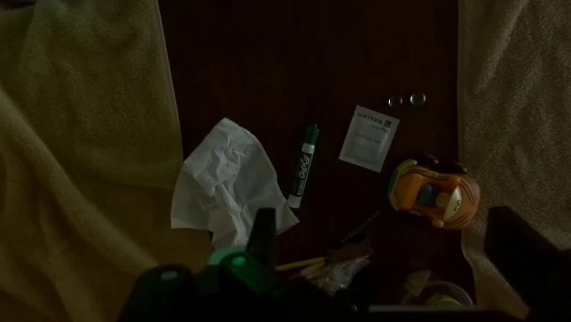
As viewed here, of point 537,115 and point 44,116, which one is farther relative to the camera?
point 44,116

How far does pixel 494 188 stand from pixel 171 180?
45.7cm

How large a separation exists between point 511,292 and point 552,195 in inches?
6.00

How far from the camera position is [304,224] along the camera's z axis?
0.57 meters

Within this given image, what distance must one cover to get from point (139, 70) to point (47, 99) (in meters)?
0.13

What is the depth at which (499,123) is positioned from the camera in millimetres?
530

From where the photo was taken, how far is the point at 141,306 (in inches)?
3.81

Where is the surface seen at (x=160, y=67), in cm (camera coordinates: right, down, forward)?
(-16.8, -12.7, 54.5)

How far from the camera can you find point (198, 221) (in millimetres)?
572

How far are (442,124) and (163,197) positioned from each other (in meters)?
0.41

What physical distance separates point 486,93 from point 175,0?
1.436 ft

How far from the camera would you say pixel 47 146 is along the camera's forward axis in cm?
56.3

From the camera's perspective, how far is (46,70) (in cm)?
55.1

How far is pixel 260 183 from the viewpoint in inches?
21.99

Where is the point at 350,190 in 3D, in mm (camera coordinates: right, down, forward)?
(95, 43, 560)

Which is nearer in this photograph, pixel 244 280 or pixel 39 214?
pixel 244 280

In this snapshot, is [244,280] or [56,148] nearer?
[244,280]

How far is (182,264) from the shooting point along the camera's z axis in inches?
23.10

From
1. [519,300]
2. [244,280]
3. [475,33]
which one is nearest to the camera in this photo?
[244,280]

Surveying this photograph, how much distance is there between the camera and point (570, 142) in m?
0.53

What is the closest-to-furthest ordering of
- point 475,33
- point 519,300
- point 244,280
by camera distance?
point 244,280, point 475,33, point 519,300

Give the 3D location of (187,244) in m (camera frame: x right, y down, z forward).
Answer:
(-0.143, 0.123, 0.581)
